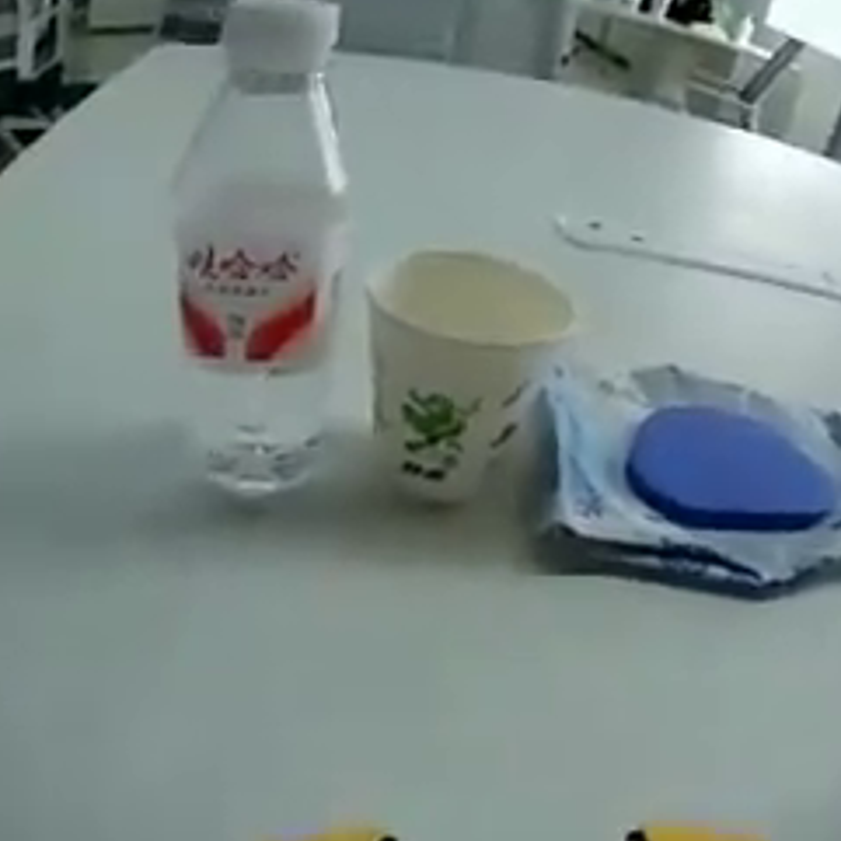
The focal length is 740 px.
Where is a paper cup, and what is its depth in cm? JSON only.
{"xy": [434, 382], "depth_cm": 24.6}
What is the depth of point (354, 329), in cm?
36.5
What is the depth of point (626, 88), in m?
4.132
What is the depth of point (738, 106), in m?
2.656
